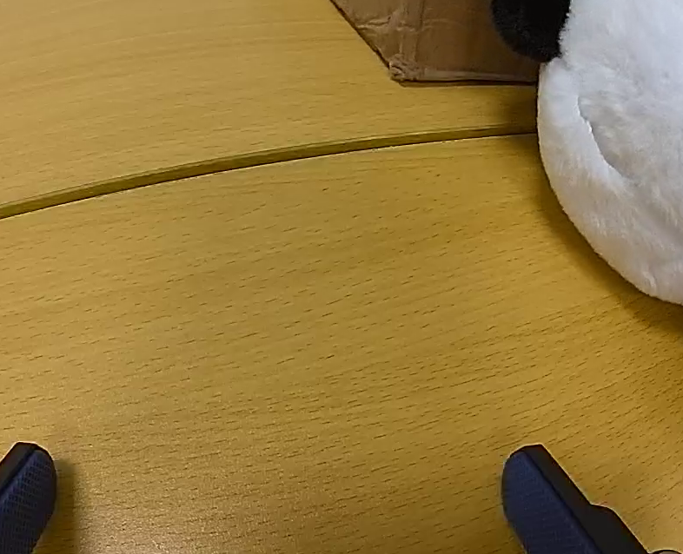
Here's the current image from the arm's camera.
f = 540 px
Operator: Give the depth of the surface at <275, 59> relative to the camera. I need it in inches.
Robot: ~9.0 inches.
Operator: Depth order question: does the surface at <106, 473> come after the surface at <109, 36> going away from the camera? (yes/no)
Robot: No.
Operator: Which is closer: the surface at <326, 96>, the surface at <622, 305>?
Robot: The surface at <622, 305>.
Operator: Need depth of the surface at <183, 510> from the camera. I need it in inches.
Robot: ~4.4 inches.
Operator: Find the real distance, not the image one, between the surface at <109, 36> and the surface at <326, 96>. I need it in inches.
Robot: ~5.0 inches.
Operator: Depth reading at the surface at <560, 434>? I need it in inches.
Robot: ~5.2 inches.
